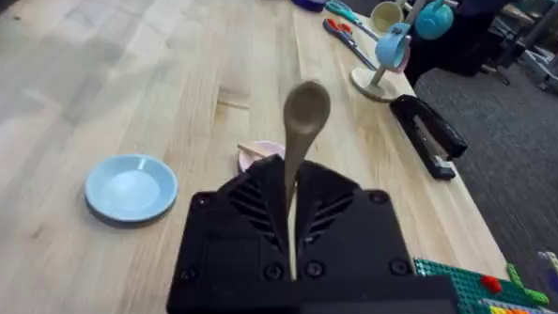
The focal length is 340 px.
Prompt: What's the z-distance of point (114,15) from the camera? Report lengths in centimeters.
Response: Roughly 55.4 centimeters.

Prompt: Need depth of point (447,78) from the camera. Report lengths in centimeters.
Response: Roughly 320.2 centimeters.

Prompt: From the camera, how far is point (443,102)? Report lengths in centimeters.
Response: Roughly 275.1 centimeters.

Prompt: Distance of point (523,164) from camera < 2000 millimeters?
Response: No.

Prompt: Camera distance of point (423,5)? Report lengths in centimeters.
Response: Roughly 58.5 centimeters.

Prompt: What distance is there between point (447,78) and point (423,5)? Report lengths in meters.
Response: Roughly 2.983 meters.

